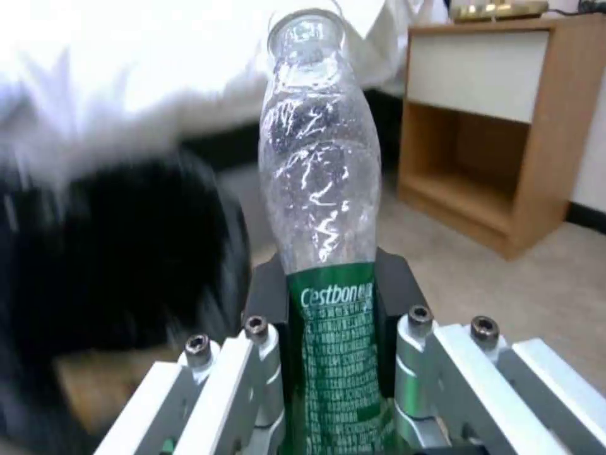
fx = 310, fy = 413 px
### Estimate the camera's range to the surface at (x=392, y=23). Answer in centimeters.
80.8 cm

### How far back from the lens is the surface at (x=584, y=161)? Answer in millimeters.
896 mm

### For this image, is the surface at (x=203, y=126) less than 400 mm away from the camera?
no

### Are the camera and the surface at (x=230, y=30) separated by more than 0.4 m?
yes

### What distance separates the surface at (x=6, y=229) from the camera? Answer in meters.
0.313 m

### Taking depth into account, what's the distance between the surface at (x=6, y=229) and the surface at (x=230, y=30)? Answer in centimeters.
53.0 cm

